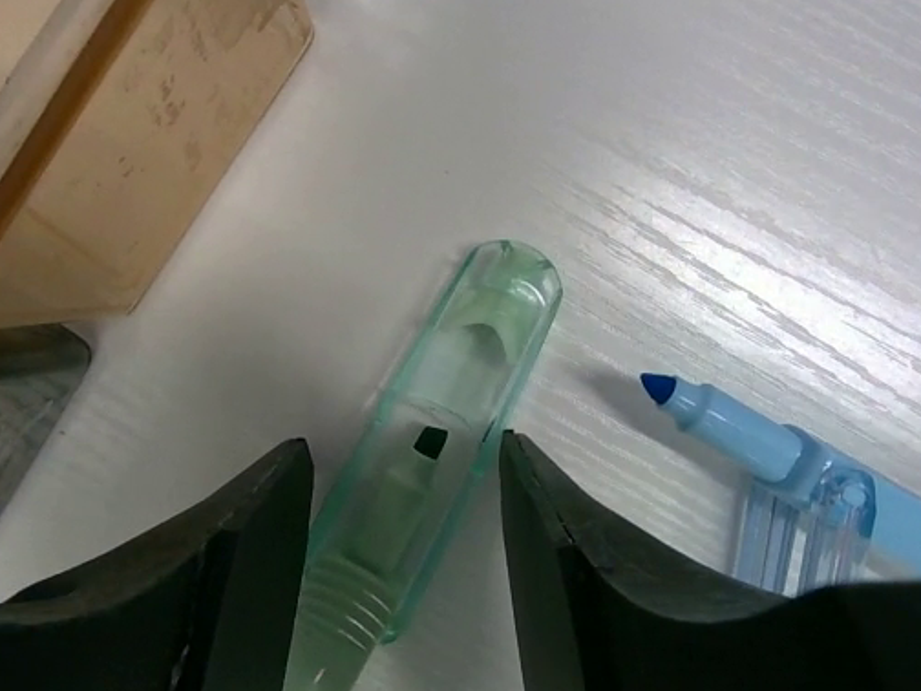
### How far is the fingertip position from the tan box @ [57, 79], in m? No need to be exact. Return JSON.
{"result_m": 0.09}

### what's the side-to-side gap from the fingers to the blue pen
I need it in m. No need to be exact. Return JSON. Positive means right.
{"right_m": 0.07}

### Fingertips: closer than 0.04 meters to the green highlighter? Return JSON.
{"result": true}

